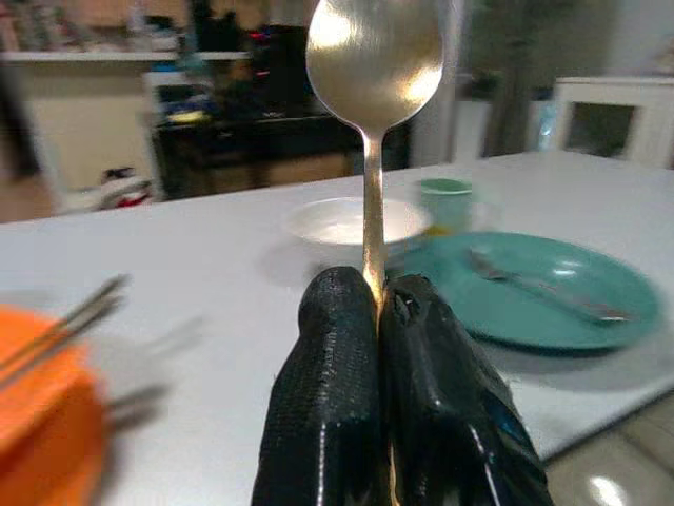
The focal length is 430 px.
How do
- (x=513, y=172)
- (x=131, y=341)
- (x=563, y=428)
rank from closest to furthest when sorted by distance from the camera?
(x=563, y=428) < (x=131, y=341) < (x=513, y=172)

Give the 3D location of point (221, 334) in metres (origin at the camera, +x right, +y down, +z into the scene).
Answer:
(-0.101, 0.068, 0.364)

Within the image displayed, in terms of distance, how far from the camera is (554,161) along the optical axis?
1003 millimetres

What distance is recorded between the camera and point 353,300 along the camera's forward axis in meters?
0.078

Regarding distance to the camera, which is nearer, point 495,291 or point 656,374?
point 656,374

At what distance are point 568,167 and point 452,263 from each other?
26.54 inches

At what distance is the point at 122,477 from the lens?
0.239 metres

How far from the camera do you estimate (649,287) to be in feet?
1.248

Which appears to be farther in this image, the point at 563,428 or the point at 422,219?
the point at 422,219

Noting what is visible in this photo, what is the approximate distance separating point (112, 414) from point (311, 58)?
0.862 ft

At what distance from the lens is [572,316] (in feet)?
1.232

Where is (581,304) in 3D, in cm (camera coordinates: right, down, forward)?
(22.1, 4.5, 39.0)

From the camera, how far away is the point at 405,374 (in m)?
0.064

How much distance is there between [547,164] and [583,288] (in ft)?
2.132

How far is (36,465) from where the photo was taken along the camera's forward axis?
235 millimetres

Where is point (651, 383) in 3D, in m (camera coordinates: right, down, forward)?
(0.225, 0.093, 0.309)

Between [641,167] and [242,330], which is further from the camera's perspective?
[641,167]

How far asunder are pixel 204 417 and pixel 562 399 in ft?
0.796

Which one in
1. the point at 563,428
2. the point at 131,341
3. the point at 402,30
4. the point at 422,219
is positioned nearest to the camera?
the point at 402,30

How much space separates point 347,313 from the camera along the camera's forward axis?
74 millimetres

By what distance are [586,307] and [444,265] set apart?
13.3 centimetres

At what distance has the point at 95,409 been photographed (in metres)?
0.267

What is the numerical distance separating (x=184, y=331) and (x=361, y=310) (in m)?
0.329
